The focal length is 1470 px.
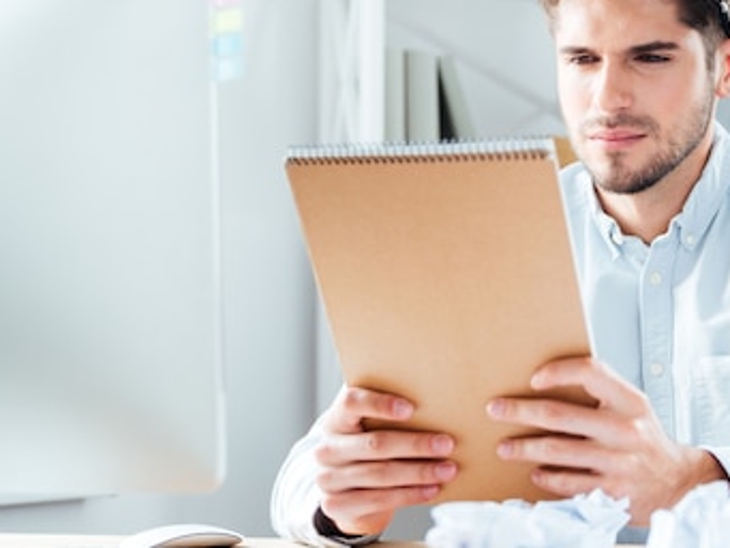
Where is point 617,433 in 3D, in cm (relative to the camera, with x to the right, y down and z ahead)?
(19, 12, 108)

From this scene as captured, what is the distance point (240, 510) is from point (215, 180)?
1698 millimetres

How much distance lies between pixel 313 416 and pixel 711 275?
1.05 m

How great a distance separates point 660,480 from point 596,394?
0.14 meters

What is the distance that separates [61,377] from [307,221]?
0.68 ft

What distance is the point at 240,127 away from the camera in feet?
8.35

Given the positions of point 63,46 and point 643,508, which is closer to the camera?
point 63,46

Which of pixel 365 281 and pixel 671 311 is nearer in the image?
pixel 365 281

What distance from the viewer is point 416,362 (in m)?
1.07

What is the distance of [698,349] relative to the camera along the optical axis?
5.41ft

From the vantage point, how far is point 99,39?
0.95 m

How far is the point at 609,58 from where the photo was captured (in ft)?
5.59

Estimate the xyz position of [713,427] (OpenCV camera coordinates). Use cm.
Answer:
(39, 17, 161)

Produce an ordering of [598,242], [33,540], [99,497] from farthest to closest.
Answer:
[99,497]
[598,242]
[33,540]

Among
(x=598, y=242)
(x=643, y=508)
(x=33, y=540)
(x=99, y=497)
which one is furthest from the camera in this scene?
(x=99, y=497)

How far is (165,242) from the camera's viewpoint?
0.92 m

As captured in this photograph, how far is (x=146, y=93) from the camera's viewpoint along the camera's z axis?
0.92 metres

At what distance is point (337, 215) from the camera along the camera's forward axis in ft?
3.43

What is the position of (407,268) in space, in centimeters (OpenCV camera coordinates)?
(3, 0, 104)

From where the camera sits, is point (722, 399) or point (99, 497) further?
point (99, 497)

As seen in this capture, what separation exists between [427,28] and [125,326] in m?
1.76

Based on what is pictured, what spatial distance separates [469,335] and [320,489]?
0.29 meters

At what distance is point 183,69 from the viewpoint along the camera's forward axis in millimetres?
911
